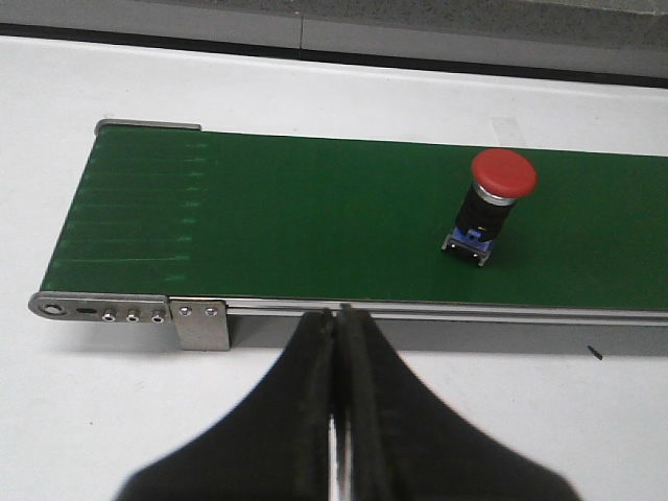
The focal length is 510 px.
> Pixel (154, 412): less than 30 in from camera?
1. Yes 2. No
1. Yes
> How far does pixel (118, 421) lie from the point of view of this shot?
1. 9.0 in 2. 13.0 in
2. 13.0 in
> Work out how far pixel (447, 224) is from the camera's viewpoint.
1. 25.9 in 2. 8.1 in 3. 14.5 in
3. 14.5 in
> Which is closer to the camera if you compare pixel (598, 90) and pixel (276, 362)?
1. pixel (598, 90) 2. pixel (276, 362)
2. pixel (276, 362)
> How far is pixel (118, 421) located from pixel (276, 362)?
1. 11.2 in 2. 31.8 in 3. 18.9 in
1. 11.2 in
